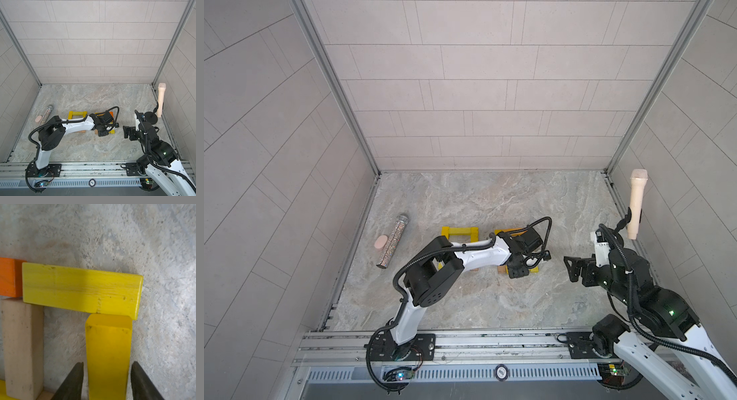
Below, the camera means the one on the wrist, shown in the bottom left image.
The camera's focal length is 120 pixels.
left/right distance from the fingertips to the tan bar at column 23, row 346 Left 6.9 centimeters.
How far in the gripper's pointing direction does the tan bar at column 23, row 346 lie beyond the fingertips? Around 0.9 centimeters.
